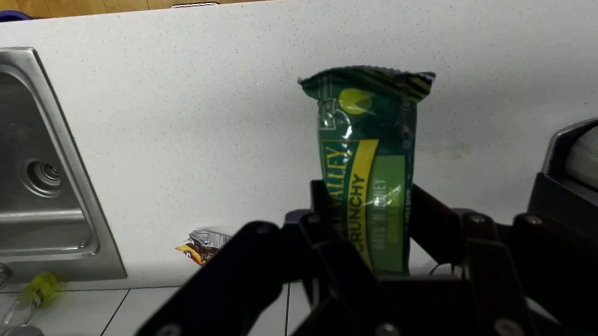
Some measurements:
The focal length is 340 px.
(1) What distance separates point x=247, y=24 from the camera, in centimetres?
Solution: It's roughly 58.1 cm from the lens.
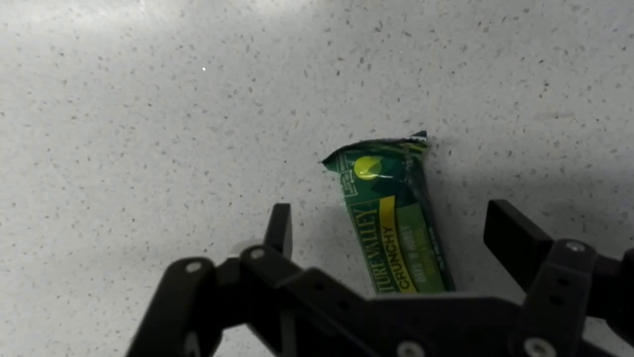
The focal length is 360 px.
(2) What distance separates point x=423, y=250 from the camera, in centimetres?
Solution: It's roughly 18.8 cm from the lens.
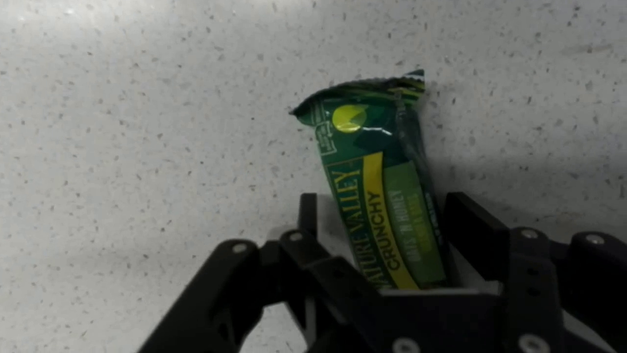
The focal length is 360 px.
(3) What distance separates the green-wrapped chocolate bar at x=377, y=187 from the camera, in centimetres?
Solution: It's roughly 14.6 cm from the lens.
